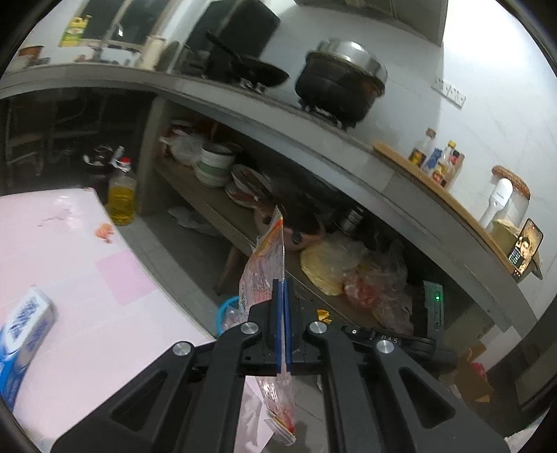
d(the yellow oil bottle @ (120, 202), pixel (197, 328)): 0.957 meters
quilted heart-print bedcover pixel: not found
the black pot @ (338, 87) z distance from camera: 0.497 meters
